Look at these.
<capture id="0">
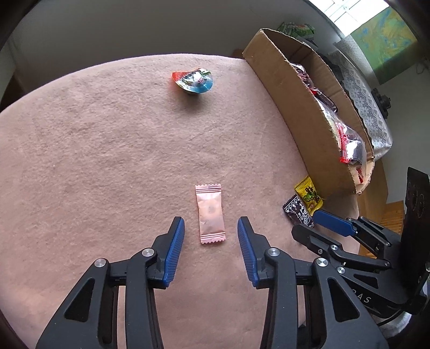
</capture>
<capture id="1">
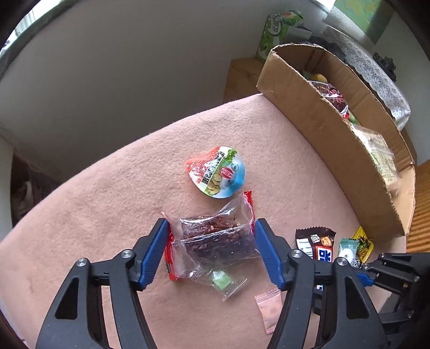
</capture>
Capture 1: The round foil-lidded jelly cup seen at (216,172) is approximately 0.04 m in width.
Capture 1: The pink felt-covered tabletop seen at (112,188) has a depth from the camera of 0.13 m.
